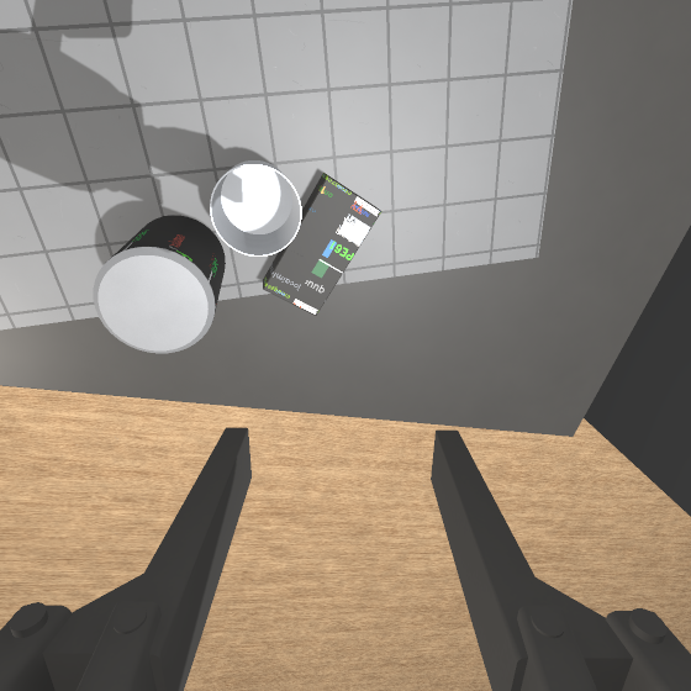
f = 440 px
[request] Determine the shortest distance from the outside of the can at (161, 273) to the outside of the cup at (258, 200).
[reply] 1.4 centimeters
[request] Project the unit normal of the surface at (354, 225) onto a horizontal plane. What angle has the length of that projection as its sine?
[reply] 0°
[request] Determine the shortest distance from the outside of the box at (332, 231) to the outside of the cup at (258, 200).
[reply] 0.5 centimeters
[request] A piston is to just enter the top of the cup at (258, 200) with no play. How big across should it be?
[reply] 6.2 centimeters
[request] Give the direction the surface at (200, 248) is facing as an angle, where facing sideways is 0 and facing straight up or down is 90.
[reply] 0°
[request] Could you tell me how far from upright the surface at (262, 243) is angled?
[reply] 2°
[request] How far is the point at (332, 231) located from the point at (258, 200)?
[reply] 6.7 centimeters
